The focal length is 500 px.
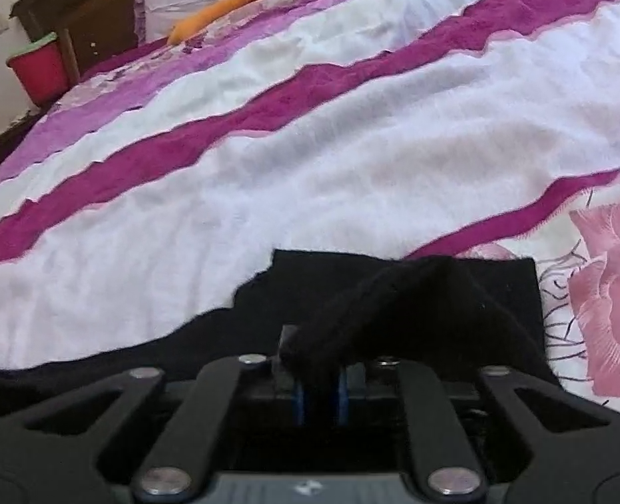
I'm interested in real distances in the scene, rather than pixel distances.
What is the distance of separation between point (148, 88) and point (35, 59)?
114.3cm

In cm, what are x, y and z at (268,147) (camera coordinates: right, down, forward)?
(-2.8, -7.2, 33.6)

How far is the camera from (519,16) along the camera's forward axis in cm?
39.2

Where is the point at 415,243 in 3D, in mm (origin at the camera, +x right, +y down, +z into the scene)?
(49, -4, 228)

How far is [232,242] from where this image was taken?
0.288m

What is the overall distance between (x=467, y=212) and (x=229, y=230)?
0.465 feet

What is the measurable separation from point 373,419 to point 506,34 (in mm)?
358

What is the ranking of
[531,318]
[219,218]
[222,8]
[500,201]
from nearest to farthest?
[531,318]
[500,201]
[219,218]
[222,8]

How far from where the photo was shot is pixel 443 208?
23.6 cm

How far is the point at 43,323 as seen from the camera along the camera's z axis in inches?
12.04

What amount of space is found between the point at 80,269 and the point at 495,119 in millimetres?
299

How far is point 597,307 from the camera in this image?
0.156 metres

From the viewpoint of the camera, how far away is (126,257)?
325 mm

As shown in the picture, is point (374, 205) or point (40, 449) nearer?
point (40, 449)

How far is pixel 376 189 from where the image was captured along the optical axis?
0.269 meters

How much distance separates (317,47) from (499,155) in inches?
14.56

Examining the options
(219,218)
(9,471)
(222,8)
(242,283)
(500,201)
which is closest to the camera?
(9,471)

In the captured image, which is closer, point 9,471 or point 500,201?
point 9,471

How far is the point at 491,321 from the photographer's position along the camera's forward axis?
0.126m

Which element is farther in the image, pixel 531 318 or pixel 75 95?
pixel 75 95

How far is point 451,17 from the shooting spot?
1.558 ft

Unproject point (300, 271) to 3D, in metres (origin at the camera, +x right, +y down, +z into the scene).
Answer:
(-0.005, 0.009, 0.235)

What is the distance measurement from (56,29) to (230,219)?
200.1 cm
